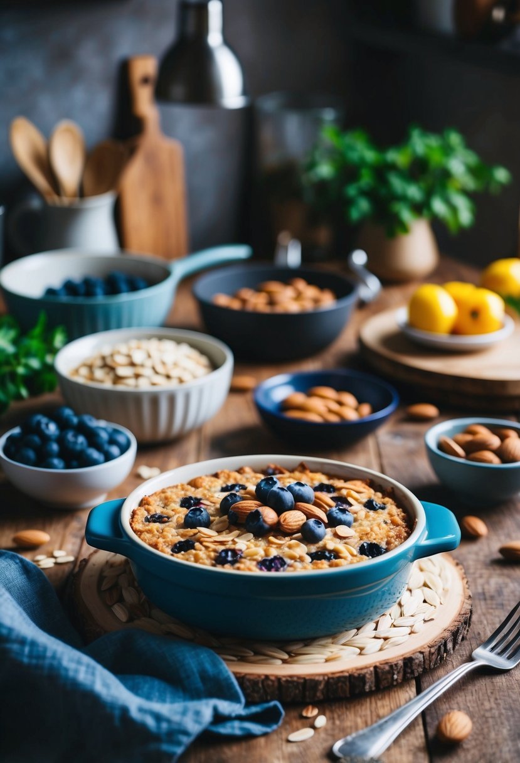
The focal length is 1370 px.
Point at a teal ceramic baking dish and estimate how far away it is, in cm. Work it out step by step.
Position in the image: (271, 592)
Endpoints: (88, 543), (451, 548)
Apparent span = sqrt((451 - 88)^2 + (548 - 543)^2) = 363 px
Physical span ≈ 23.3 cm
Distance from the camera = focal length * physical span / apparent span = 1370 * 23.3 / 363 = 87.9 cm
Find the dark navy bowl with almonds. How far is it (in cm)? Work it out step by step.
Position in the image: (317, 429)
Endpoints: (258, 407), (398, 403)
Apparent span = sqrt((398 - 258)^2 + (407 - 403)^2) = 140 px
Physical span ≈ 12.2 cm
Distance from the camera = focal length * physical span / apparent span = 1370 * 12.2 / 140 = 119.4 cm
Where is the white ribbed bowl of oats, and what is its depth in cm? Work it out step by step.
Position in the image: (147, 378)
Endpoints: (57, 374), (229, 383)
Apparent span = sqrt((229 - 57)^2 + (383 - 374)^2) = 172 px
Physical span ≈ 14.5 cm
Distance from the camera = focal length * physical span / apparent span = 1370 * 14.5 / 172 = 115.5 cm
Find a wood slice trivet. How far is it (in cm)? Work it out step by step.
Position in the image: (293, 676)
Endpoints: (73, 615), (445, 657)
Apparent span = sqrt((445 - 73)^2 + (657 - 615)^2) = 374 px
Physical span ≈ 24.3 cm
Distance from the camera = focal length * physical span / apparent span = 1370 * 24.3 / 374 = 89.0 cm
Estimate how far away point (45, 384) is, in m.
1.225
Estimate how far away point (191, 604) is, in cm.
88.6
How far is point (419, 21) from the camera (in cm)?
163.2
